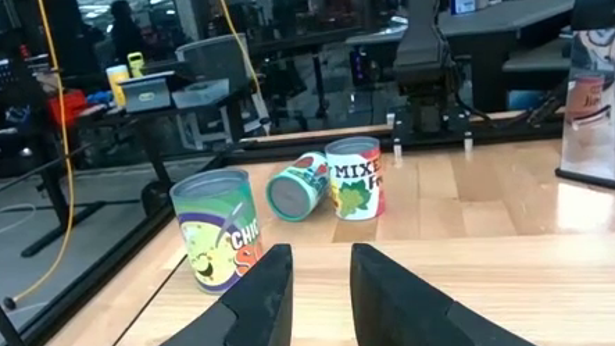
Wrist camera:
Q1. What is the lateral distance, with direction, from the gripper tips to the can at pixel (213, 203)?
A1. Left by 5.8 centimeters.

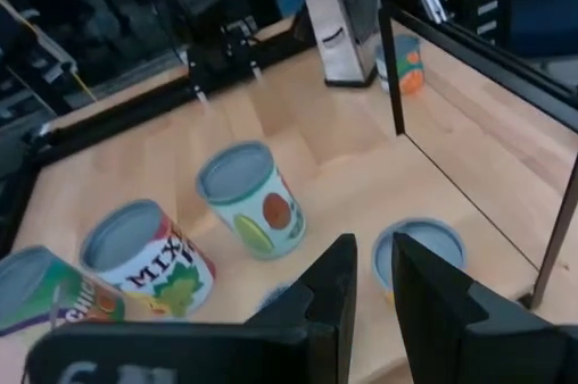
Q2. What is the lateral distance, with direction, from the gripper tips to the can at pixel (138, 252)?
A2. Left by 14.9 centimeters.

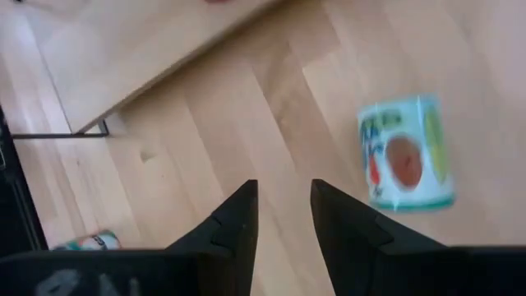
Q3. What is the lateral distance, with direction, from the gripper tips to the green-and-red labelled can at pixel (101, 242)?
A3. Left by 22.1 centimeters.

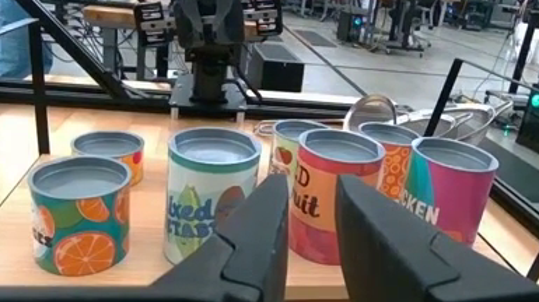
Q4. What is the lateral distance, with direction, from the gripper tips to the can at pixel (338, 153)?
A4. Right by 3.6 centimeters.

